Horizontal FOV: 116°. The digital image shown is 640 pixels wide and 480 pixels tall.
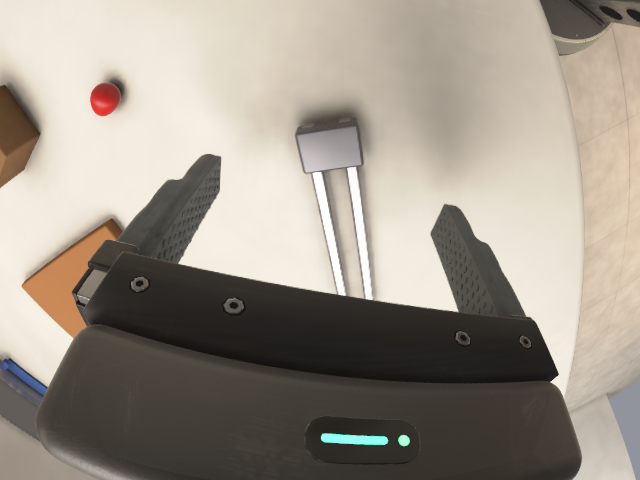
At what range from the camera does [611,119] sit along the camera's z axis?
0.79 meters

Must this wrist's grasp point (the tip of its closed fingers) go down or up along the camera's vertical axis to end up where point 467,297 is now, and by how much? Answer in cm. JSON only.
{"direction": "down", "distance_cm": 4.4}

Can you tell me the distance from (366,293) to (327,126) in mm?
130

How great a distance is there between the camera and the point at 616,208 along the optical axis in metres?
1.02

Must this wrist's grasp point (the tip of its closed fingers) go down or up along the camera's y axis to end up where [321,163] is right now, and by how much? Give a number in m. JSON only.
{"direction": "up", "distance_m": 0.020}

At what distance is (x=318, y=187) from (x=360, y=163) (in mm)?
30

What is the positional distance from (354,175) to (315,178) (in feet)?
0.07

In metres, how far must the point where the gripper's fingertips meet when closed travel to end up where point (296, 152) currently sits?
0.04

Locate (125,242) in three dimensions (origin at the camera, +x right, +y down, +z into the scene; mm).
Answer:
(-58, 1, 82)

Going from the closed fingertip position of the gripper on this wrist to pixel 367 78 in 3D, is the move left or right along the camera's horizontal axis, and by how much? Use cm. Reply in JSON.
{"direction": "right", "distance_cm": 1.9}

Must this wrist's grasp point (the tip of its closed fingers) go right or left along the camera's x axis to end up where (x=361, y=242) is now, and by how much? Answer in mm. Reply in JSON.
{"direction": "right", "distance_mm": 21}

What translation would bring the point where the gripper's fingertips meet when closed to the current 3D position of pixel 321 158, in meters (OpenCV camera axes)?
(-0.006, -0.022, 0.014)

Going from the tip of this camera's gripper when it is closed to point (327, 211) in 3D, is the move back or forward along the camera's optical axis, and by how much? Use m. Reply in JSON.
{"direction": "forward", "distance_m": 0.041}

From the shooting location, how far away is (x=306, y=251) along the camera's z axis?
0.22m

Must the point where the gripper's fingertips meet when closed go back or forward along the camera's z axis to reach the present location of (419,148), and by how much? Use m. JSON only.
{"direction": "forward", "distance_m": 0.022}

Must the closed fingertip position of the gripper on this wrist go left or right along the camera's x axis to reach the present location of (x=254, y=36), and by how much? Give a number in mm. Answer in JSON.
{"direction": "left", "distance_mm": 40}

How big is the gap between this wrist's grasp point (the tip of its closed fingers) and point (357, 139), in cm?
3.4

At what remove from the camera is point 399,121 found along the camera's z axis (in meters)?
0.16

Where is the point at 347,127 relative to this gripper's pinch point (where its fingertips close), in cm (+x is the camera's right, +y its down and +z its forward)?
(0.8, -3.6, 0.3)

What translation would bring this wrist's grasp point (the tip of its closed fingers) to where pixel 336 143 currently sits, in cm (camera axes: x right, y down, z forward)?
(0.2, -2.9, 0.8)
